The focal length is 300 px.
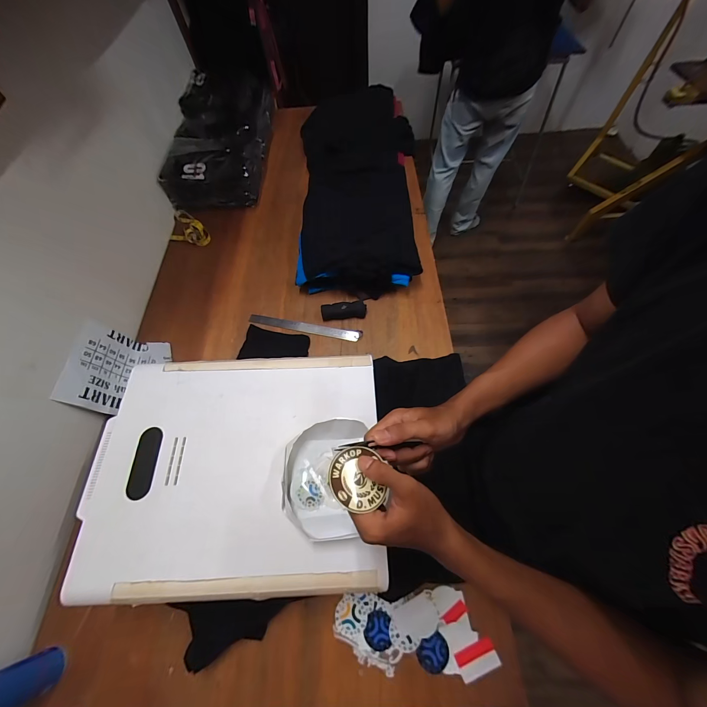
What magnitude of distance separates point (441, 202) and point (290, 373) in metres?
1.65

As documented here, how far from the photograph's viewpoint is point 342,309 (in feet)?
2.77

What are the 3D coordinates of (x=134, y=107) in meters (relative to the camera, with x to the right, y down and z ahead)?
(-0.743, -0.832, 1.005)

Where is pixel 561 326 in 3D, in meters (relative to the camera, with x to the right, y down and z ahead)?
(0.284, -0.036, 0.406)

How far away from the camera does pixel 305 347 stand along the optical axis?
2.691 feet

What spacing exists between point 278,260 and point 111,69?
75.0 cm

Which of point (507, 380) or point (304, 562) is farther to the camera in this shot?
point (304, 562)

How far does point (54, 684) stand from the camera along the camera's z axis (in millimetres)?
524

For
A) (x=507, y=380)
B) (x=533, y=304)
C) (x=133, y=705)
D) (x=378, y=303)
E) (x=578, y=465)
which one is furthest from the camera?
(x=533, y=304)

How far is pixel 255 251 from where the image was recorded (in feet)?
3.31

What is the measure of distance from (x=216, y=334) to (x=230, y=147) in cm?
68.7

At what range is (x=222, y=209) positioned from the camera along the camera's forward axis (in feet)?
3.53

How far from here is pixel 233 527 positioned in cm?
49.3

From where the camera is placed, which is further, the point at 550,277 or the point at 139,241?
the point at 550,277

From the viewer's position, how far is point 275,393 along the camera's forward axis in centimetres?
58.9

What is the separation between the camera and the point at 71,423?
2.290ft

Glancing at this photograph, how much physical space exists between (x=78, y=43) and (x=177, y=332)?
2.687 ft

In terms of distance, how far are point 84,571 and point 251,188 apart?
108.0 cm

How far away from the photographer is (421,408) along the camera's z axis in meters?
0.38

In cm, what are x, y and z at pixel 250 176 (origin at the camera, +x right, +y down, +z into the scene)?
(-34.5, -59.3, 99.5)

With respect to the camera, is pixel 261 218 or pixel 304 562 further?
pixel 261 218

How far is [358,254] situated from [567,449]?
64.1cm

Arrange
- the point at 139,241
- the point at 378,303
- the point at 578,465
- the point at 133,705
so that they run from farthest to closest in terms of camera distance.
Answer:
the point at 139,241 > the point at 378,303 > the point at 133,705 > the point at 578,465
